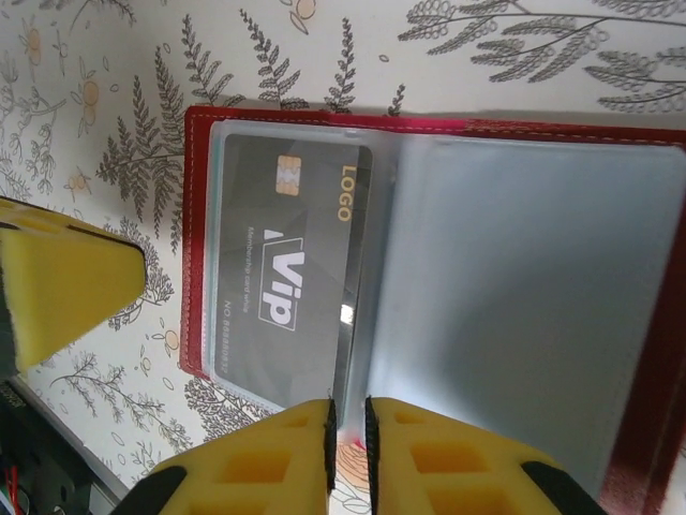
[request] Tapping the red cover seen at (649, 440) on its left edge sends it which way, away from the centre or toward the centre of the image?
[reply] Away from the centre.
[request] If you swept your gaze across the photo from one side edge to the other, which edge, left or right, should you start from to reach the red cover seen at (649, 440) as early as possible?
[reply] Right.
